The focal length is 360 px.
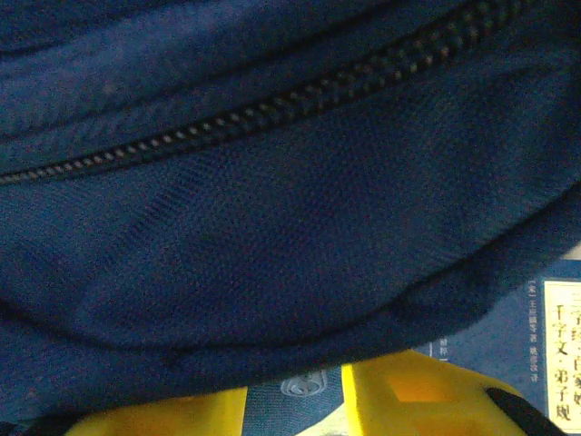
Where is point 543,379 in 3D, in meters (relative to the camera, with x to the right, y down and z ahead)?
(0.158, 0.101, 0.221)

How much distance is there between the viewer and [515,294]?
228 millimetres

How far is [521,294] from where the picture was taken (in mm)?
228

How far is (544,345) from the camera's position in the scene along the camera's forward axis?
0.224 m

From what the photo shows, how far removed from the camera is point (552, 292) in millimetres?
227

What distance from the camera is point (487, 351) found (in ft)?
0.719

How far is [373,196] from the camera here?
76mm

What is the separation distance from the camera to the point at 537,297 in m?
0.229

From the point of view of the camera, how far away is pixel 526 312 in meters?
0.227

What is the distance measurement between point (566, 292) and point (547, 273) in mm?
15

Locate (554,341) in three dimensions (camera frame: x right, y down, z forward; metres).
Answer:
(0.167, 0.079, 0.224)

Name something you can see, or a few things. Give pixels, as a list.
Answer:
- fabric [272,254]
